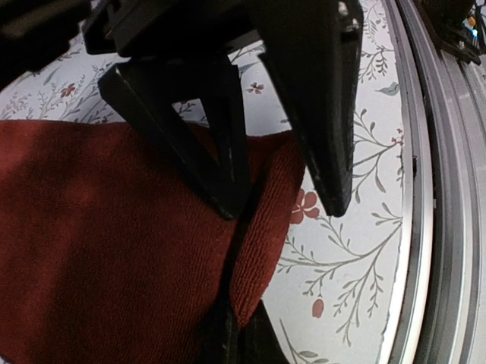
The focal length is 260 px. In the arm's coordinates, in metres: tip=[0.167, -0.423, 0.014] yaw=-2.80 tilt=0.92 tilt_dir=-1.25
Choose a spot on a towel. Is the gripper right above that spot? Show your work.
Towel: pixel (114, 252)
Where the gripper would land: (241, 308)
Error right in the picture ~ -0.056 m
Error up in the picture ~ 0.021 m
Picture right, in the arm's axes = (cos(yaw), sin(yaw)) = (cos(-2.80), sin(-2.80)) = (-0.942, -0.335)
Picture up, in the arm's axes = (-sin(yaw), cos(yaw)) = (0.335, -0.942)
Move = error right * picture right + error up * picture up = -0.056 * (-0.942, -0.335) + 0.021 * (0.335, -0.942) = (0.060, -0.001) m
New position = tip + move = (0.167, -0.423) + (0.060, -0.001) = (0.227, -0.424) m
Distance to move = sqrt(0.060**2 + (-0.001)**2) = 0.060 m
Lined up (within 0.02 m)? 0.060 >= 0.02, so no
